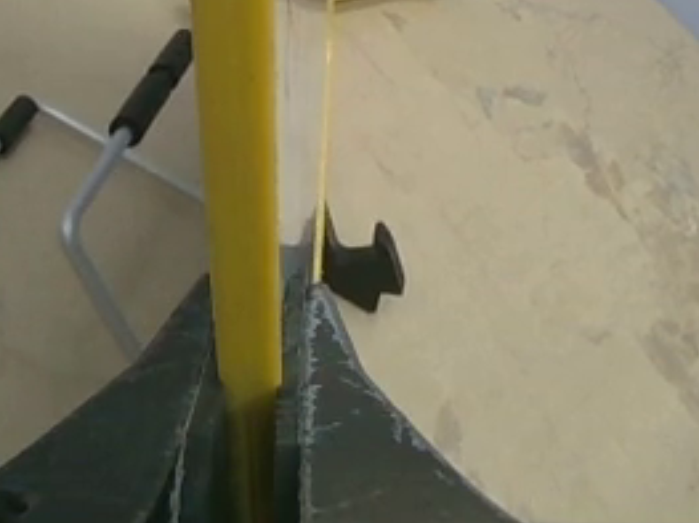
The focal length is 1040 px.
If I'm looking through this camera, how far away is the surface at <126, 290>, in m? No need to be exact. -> 0.39 m
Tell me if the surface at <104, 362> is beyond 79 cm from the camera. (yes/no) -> no
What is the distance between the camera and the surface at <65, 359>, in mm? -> 358 mm
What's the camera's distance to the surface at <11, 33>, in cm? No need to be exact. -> 43 cm
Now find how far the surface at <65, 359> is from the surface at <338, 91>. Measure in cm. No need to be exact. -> 24 cm
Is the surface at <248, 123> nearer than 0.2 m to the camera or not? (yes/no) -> yes
